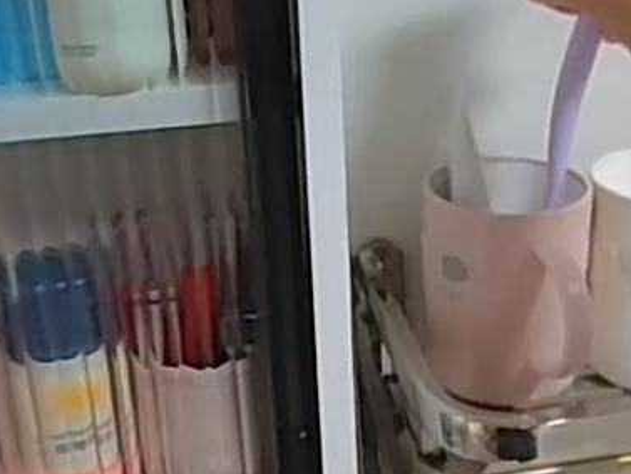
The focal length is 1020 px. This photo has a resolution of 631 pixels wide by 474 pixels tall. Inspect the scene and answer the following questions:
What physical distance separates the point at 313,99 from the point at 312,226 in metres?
0.050

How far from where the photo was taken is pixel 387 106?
1.640ft

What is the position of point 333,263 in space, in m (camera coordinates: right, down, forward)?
(0.007, 0.011, 0.406)

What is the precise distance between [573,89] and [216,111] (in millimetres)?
164

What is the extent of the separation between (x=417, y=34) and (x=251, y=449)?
0.694 ft

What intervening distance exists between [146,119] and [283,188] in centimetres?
5.8

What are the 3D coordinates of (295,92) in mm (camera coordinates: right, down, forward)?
(-7, -54, 382)

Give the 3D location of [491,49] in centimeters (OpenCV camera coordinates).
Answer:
(8.6, -9.2, 49.5)

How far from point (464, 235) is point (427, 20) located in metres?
0.108

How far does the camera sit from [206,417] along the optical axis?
16.91 inches

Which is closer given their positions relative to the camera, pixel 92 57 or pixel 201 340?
pixel 92 57

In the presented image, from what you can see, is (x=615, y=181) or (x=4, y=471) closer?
(x=4, y=471)

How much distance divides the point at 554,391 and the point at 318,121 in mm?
203

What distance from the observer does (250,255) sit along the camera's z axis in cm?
41.2

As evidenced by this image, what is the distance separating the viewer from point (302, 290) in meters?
0.409

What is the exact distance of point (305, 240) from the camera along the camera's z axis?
0.401m

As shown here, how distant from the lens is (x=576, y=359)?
0.435m

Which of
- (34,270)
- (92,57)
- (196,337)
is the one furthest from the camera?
(34,270)

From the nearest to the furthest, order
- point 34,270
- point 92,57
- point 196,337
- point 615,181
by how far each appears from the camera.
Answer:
point 92,57, point 196,337, point 34,270, point 615,181

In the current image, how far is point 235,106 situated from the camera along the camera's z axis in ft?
1.268

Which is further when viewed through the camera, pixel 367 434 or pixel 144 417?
pixel 367 434

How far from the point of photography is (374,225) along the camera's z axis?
0.537 meters

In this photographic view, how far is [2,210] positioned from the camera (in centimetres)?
48.1
